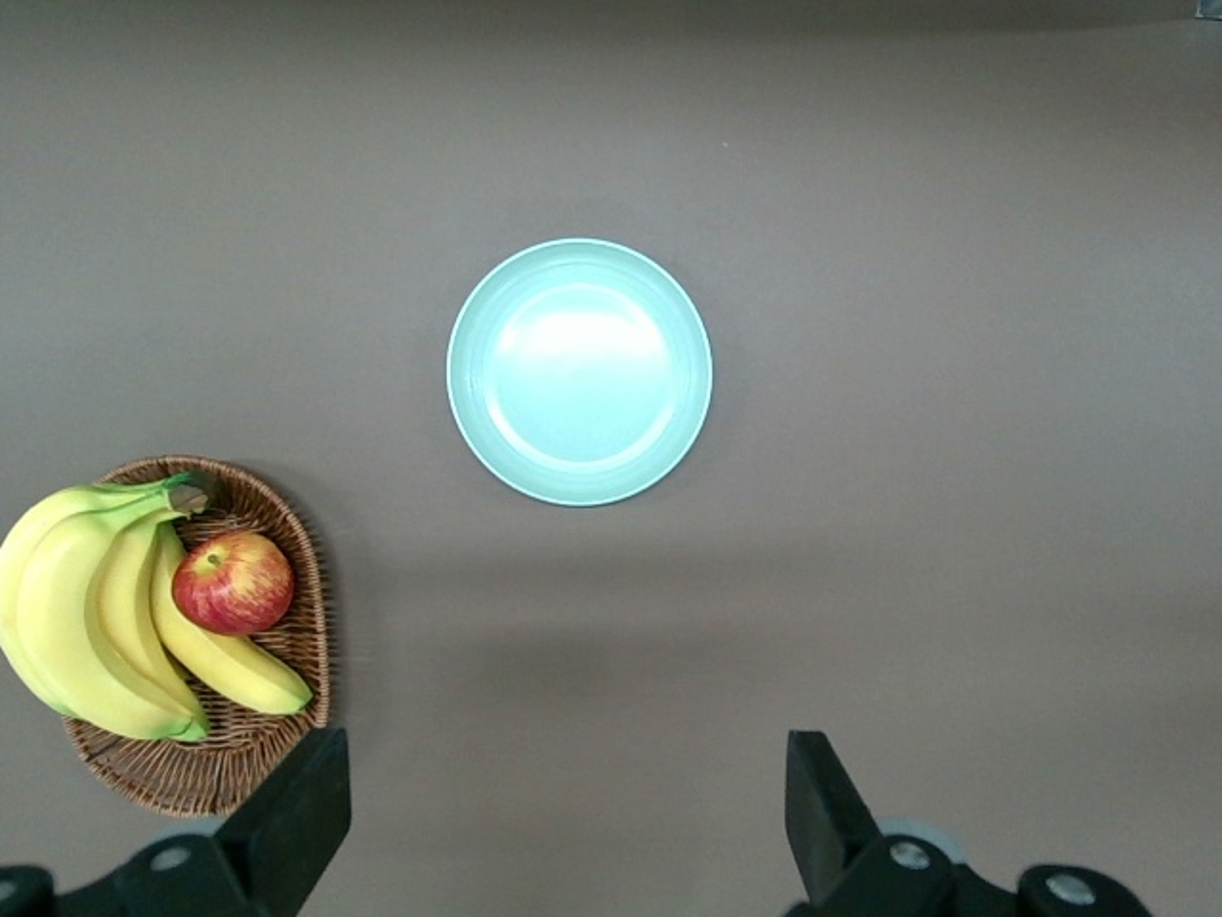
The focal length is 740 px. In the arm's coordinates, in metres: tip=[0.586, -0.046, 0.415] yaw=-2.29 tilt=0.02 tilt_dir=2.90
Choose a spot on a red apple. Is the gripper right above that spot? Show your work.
Red apple: pixel (233, 583)
Going straight down, the gripper lands at: (598, 491)
Offset right in the image: about -0.256 m
Offset up in the image: about -0.052 m
Image right, in the arm's axes = (cos(yaw), sin(yaw)) = (cos(-2.29), sin(-2.29)) = (-0.659, -0.752)
Image up, in the arm's axes = (-sin(yaw), cos(yaw)) = (0.752, -0.659)
Move = offset right * image right + offset up * image up = -0.256 * (-0.659, -0.752) + (-0.052) * (0.752, -0.659) = (0.130, 0.227) m
New position = tip + move = (0.586, -0.046) + (0.130, 0.227) = (0.716, 0.181) m
Length of the move = sqrt(0.130^2 + 0.227^2) = 0.262 m
Lined up (within 0.02 m)? 0.262 >= 0.02, so no
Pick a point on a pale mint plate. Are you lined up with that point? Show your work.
Pale mint plate: pixel (579, 371)
Going straight down, the gripper lands at: (598, 491)
Offset right in the image: about -0.013 m
Offset up in the image: about 0.091 m
Image right, in the arm's axes = (cos(yaw), sin(yaw)) = (cos(-2.29), sin(-2.29)) = (-0.659, -0.752)
Image up, in the arm's axes = (-sin(yaw), cos(yaw)) = (0.752, -0.659)
Move = offset right * image right + offset up * image up = -0.013 * (-0.659, -0.752) + 0.091 * (0.752, -0.659) = (0.077, -0.050) m
New position = tip + move = (0.586, -0.046) + (0.077, -0.050) = (0.663, -0.096) m
Length of the move = sqrt(0.077^2 + (-0.050)^2) = 0.092 m
Lined up (within 0.02 m)? 0.092 >= 0.02, so no
